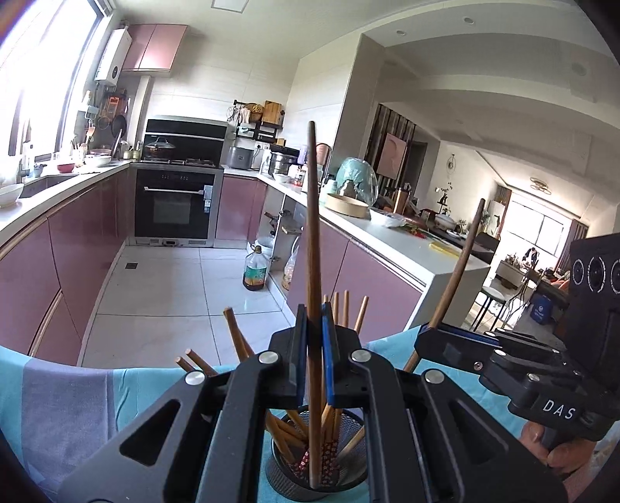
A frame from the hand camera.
Input: Pixel (480, 168) or pixel (372, 146), farther from camera?
Output: Pixel (480, 168) sits farther back.
Input: Pixel (506, 284) or pixel (218, 66), farther from camera?
Output: Pixel (506, 284) sits farther back.
Input: Pixel (413, 224) or pixel (377, 406), farther from camera?
Output: Pixel (413, 224) sits farther back.
Input: Tell me the distance between the camera and pixel (115, 283). (Unit: feet)
Output: Somewhere near 4.2 ft.
